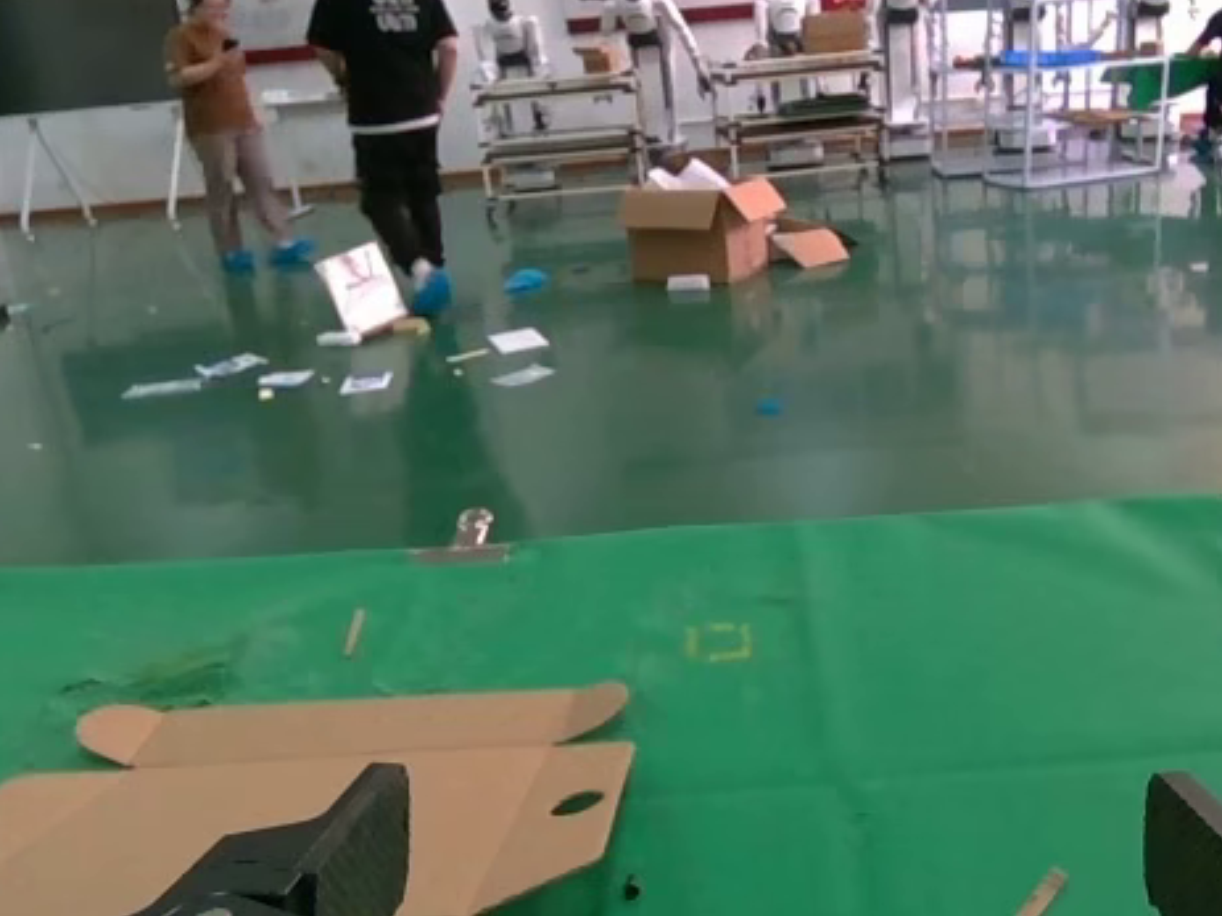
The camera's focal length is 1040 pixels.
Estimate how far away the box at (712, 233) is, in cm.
454.2
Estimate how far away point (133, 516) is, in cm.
278.3
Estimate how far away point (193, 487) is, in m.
2.934
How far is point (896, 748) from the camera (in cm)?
52.2
